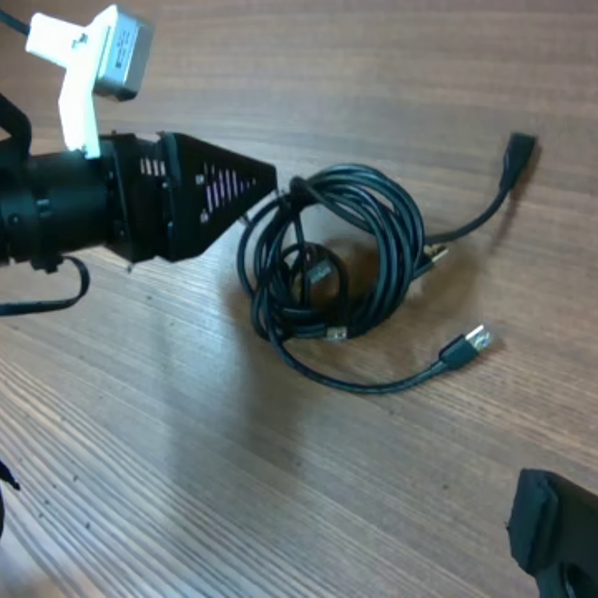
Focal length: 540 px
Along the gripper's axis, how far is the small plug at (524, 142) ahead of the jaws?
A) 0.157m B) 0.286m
B)
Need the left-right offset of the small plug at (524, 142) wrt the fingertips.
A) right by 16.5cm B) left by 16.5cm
A)
